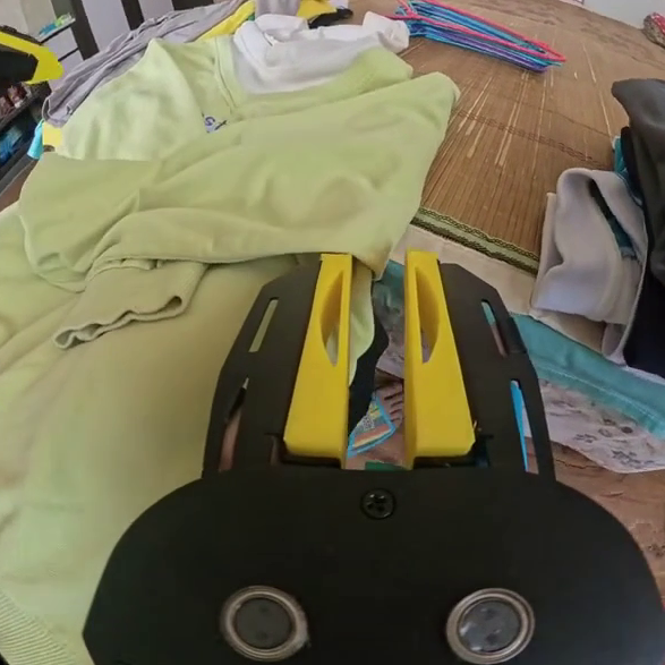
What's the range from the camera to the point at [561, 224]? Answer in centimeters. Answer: 20.1 cm
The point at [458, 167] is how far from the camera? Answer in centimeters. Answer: 28.4 cm
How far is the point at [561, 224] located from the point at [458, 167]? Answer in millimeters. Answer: 135 mm
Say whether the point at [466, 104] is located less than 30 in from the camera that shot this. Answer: yep
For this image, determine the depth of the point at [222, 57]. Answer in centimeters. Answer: 40.9 cm
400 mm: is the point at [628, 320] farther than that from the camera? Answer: nope
